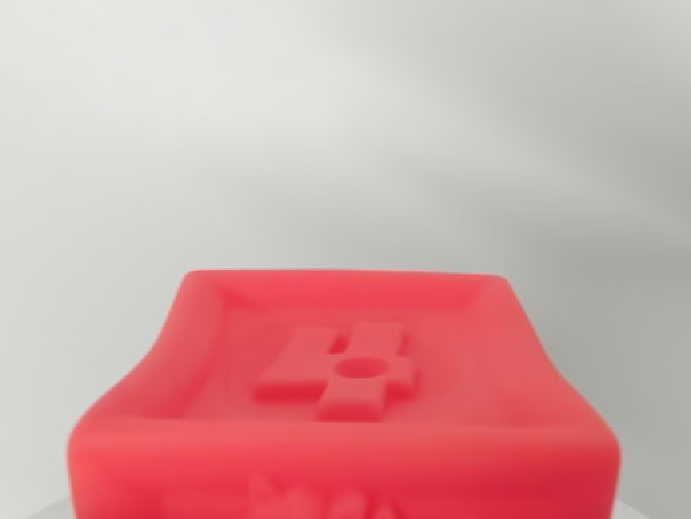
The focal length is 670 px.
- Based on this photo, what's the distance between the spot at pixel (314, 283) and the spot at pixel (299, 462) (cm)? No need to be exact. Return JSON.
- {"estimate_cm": 4}
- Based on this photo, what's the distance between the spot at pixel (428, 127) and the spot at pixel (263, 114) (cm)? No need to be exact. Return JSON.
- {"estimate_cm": 7}
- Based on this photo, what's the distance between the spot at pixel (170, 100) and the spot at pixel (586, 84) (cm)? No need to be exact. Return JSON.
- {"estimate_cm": 16}
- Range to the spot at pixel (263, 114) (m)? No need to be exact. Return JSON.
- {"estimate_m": 0.27}
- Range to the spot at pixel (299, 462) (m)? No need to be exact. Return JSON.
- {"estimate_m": 0.07}
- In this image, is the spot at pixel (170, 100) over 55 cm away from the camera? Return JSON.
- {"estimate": false}
